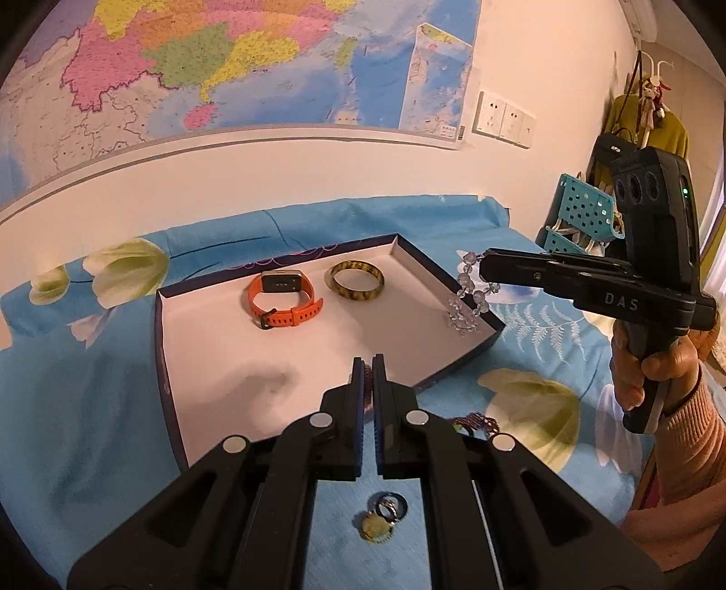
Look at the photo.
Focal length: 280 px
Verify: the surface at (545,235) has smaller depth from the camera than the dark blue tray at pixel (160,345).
no
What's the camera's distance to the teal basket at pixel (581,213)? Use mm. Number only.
730
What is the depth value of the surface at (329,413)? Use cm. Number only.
8.3
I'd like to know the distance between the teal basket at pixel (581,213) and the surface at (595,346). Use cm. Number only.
70.9
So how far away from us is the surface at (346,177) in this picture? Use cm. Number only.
37.9
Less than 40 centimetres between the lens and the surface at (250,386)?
yes
